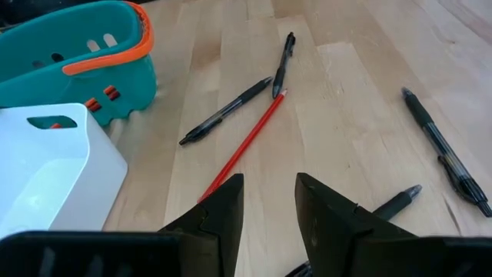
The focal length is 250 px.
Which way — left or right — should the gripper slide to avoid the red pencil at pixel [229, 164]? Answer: right
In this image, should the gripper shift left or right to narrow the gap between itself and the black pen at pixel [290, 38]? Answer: right
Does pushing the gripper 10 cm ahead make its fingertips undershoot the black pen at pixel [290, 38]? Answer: yes
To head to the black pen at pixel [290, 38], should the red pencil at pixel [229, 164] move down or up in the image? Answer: up
